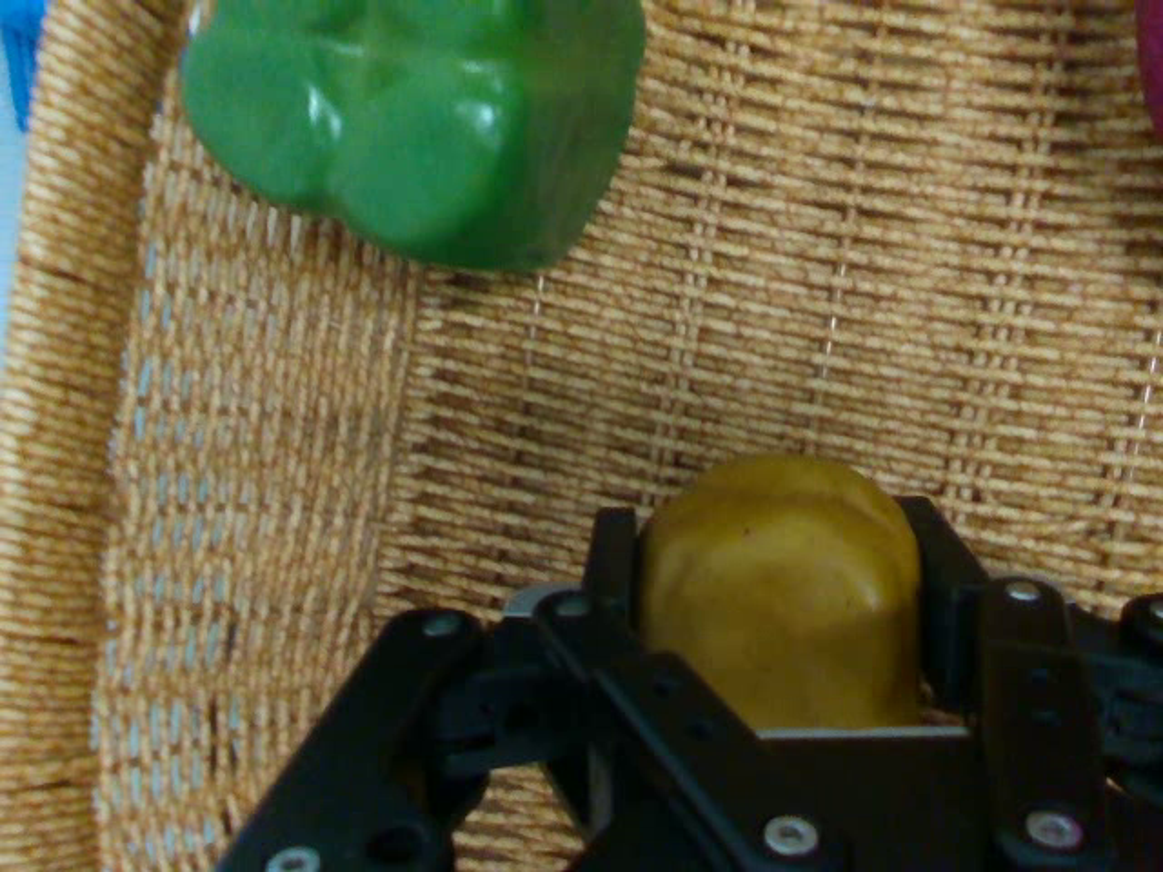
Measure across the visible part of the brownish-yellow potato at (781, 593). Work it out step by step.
Actual size ≈ 4.0 cm
Edge pixels: (642, 593), (916, 593)
Apparent size = 916 - 642 = 274 px
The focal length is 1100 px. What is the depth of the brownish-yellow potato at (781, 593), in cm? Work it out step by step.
Depth = focal length * actual size / apparent size = 1100 * 4.0 / 274 = 16.1 cm
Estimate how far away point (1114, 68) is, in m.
0.19
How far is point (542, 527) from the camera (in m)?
0.22
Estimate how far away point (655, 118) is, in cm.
21.1
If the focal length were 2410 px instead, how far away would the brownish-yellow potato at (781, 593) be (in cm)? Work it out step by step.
Depth = focal length * actual size / apparent size = 2410 * 4.0 / 274 = 35.2 cm
